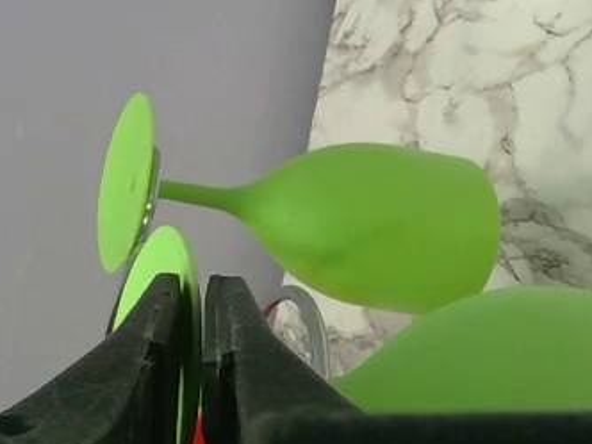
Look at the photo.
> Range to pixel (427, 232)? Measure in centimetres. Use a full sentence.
Pixel (427, 232) appears at a camera distance of 31.1 centimetres.
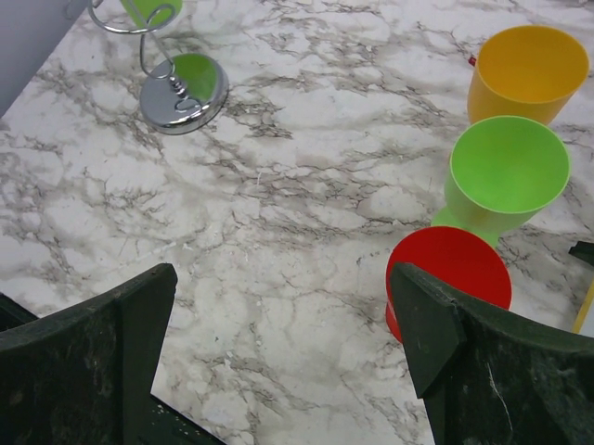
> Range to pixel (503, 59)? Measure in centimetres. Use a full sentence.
Pixel (503, 59) appears at a camera distance of 31.8 centimetres.
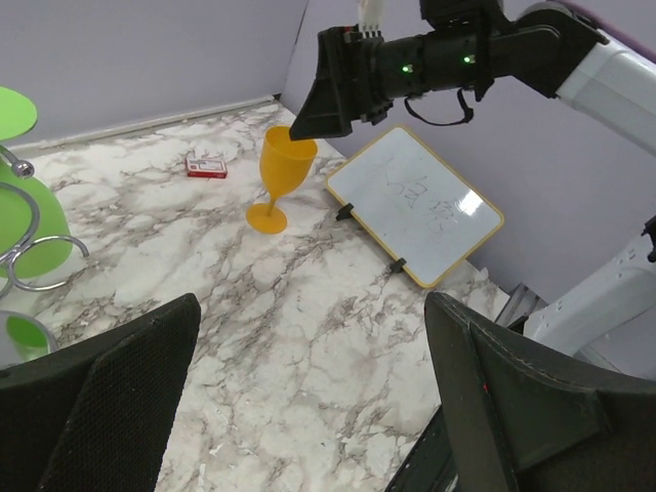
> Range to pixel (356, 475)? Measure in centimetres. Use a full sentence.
Pixel (356, 475) appears at a camera distance of 48.7 centimetres.
